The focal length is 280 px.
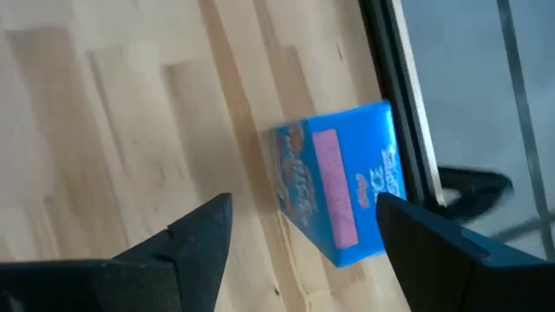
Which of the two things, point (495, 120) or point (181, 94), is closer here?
point (181, 94)

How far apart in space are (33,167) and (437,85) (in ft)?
4.760

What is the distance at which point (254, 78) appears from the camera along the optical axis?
23.7 cm

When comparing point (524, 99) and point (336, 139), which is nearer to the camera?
point (336, 139)

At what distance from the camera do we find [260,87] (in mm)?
238

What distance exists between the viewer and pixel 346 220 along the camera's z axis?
0.423 feet

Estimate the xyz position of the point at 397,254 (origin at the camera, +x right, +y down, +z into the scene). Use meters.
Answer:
(0.037, 0.032, 0.090)

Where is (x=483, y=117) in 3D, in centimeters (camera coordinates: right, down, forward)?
(98.1, -19.0, 135.4)

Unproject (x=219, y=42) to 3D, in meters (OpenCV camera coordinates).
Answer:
(-0.051, -0.094, 0.230)

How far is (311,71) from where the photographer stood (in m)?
0.248

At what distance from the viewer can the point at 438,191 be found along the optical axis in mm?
259

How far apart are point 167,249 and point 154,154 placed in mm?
176

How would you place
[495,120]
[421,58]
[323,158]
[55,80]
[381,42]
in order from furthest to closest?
[495,120] → [421,58] → [381,42] → [55,80] → [323,158]

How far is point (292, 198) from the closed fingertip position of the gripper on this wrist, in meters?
0.080

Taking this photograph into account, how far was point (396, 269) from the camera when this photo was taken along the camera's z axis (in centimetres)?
9.2

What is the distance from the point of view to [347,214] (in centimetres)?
12.9

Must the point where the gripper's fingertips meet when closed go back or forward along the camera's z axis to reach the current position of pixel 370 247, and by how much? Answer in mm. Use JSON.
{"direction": "forward", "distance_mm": 22}

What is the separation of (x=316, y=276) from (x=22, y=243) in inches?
9.02

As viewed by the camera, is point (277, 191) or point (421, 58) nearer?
point (277, 191)

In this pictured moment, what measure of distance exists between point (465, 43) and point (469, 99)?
0.864ft

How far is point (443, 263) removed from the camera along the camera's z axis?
68mm

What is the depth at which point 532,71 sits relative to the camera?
4.636 ft

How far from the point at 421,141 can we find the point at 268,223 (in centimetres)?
15.9

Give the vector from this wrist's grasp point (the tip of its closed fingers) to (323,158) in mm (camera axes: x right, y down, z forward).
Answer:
(8, -18, 17)

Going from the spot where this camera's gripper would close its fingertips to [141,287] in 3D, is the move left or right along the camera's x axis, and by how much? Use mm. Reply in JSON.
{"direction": "left", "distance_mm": 35}

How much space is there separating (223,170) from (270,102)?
0.070 meters

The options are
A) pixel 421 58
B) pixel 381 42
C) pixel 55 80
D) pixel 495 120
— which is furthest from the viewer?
pixel 495 120
